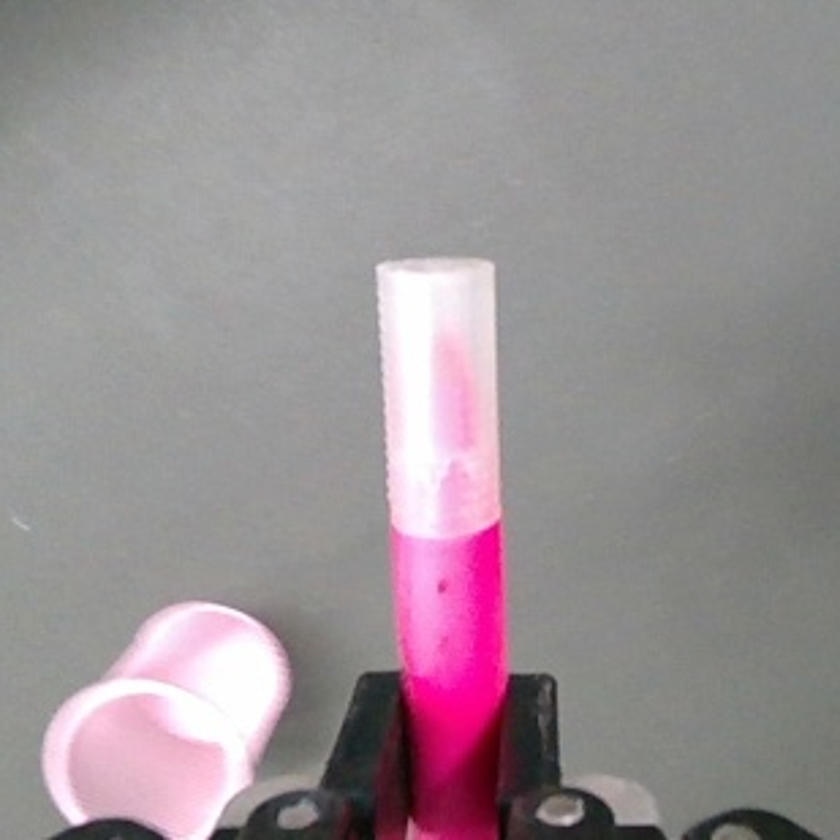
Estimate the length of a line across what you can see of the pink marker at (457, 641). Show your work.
Actual size: about 1.5 cm
Edge pixels: (398, 644), (506, 639)
Size in pixels = sqrt((506 - 398)^2 + (644 - 639)^2) = 108 px
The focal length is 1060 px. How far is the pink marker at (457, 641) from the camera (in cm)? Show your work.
Depth = focal length * actual size / size in pixels = 1060 * 1.5 / 108 = 14.7 cm
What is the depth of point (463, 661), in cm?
14.3
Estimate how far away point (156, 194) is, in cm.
52.5
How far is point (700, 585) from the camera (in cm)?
55.9
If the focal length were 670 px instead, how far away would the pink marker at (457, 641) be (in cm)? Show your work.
Depth = focal length * actual size / size in pixels = 670 * 1.5 / 108 = 9.3 cm
